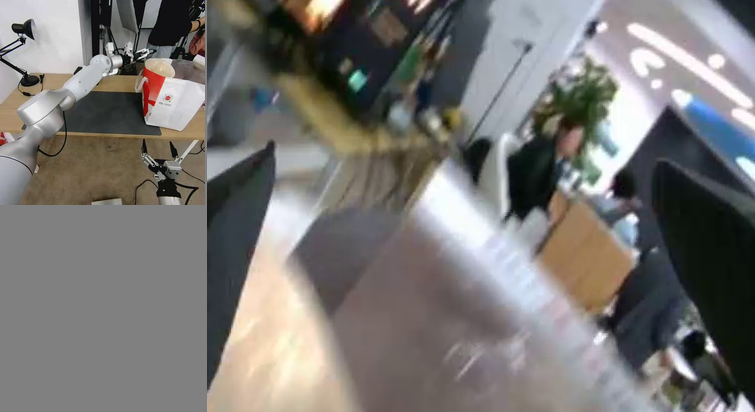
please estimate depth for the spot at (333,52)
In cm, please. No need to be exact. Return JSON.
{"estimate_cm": 125}
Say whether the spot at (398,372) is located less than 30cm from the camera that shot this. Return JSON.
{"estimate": false}
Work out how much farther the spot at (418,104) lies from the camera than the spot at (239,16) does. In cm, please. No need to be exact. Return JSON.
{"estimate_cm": 72}
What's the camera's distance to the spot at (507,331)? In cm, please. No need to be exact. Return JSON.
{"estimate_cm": 37}
